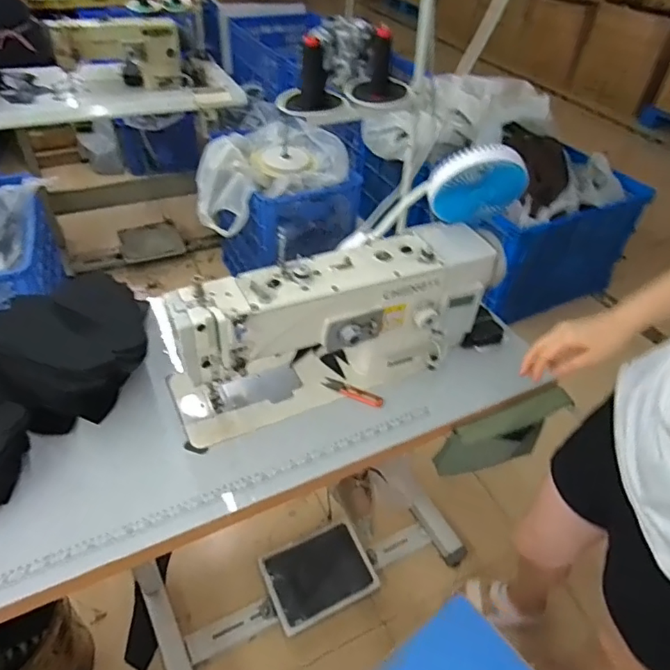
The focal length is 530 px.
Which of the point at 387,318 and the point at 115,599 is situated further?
the point at 115,599

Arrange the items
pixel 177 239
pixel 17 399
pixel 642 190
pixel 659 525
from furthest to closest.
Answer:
1. pixel 177 239
2. pixel 642 190
3. pixel 17 399
4. pixel 659 525

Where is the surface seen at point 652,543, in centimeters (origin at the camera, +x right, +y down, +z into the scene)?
(39.5, 25.9, 65.3)

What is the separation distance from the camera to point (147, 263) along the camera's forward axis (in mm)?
2411

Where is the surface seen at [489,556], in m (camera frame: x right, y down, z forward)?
(0.423, 0.605, 1.439)

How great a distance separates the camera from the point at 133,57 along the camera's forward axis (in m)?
2.035

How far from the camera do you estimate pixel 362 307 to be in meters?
0.858

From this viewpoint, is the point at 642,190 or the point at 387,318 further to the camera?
the point at 642,190

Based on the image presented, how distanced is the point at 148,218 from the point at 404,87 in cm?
187.0

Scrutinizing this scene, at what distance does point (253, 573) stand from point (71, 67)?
1.880 m

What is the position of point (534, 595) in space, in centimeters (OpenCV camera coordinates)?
(51.8, 67.5, 136.5)

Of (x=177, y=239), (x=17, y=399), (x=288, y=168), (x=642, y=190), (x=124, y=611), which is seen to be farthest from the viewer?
(x=177, y=239)

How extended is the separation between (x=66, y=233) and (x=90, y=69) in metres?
0.725

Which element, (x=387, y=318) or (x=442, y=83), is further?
(x=442, y=83)

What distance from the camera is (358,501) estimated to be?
105.6 cm

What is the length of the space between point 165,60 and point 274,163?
0.604 m

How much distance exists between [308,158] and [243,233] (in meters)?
0.357

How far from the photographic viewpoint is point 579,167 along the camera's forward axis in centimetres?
218.3

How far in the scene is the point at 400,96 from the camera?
974mm

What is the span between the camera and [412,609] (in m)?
1.449

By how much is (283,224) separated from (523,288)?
1.054 m

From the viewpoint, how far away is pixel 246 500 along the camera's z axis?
79.3 centimetres

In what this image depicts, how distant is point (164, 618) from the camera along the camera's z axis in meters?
1.286
